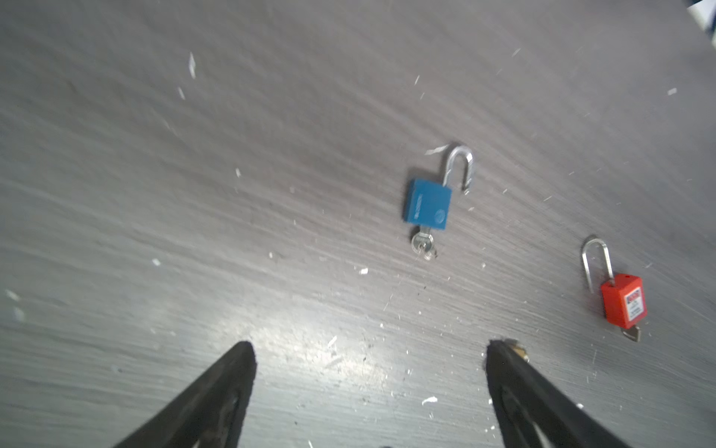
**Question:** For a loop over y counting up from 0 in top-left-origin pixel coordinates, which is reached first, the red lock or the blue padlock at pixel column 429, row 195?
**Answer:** The blue padlock

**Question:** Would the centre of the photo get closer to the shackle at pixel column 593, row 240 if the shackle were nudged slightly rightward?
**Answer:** No

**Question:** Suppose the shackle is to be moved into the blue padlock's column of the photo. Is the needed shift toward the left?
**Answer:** Yes

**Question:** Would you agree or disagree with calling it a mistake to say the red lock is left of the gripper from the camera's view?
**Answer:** Agree

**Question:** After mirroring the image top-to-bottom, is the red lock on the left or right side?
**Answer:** Right

